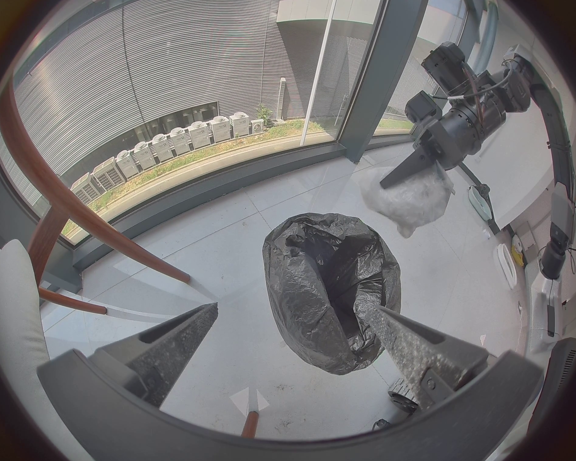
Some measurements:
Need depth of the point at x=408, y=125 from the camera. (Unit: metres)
Roughly 1.238 m.
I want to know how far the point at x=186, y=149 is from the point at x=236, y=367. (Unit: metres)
~0.665 m
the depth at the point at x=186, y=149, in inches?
Looks like 17.0 in.
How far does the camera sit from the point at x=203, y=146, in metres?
The camera is 0.463 m from the point at x=203, y=146.
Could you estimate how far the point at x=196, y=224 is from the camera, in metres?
0.504 m.
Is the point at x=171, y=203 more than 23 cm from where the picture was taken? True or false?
true
